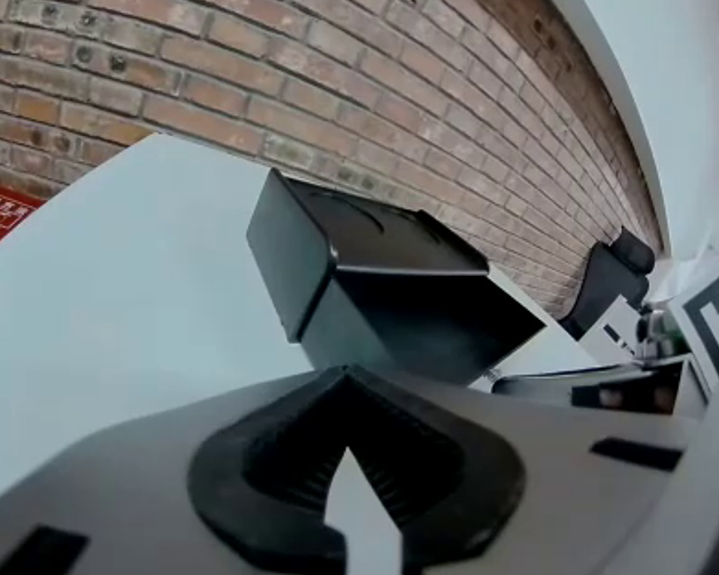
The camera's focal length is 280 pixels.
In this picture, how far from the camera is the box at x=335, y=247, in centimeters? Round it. 16
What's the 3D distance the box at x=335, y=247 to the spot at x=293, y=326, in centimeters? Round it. 6
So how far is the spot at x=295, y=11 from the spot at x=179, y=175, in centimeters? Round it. 36
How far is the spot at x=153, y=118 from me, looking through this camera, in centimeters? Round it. 36
